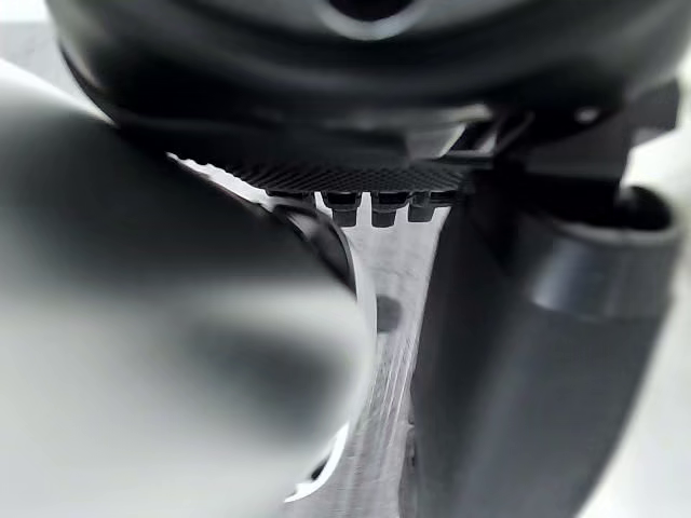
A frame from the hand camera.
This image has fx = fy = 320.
The spot at x=446, y=491 vs the spot at x=316, y=324, which is nearer the lens?
The spot at x=446, y=491
The spot at x=673, y=309 vs the spot at x=177, y=225, which is nearer the lens?
The spot at x=177, y=225
The spot at x=492, y=43 vs the spot at x=201, y=386, which is nearer the lens?
The spot at x=492, y=43
How far from the camera would you say the spot at x=344, y=161 is in centimeters?
6.1 centimetres
What distance is there between the spot at x=492, y=43 and the spot at x=316, y=324 in centimeters?
7.3 centimetres
What's the length of the vector from the spot at x=344, y=161 to the spot at x=673, y=309 in centimeters?
23.8 centimetres
